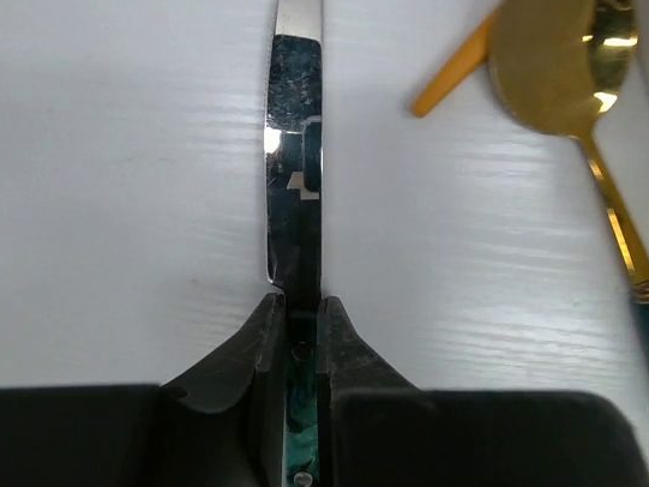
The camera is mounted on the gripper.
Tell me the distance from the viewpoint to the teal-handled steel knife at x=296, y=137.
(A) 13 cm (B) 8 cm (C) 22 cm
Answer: A
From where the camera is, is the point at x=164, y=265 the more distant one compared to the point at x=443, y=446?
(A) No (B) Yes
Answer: B
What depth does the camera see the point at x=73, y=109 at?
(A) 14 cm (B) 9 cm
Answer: A
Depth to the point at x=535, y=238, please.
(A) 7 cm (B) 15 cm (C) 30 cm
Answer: B
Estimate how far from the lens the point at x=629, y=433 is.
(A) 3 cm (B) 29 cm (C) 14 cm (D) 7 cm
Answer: A
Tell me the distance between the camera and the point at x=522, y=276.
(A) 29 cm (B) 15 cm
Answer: B
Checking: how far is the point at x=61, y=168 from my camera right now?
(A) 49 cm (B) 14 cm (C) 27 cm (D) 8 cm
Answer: B
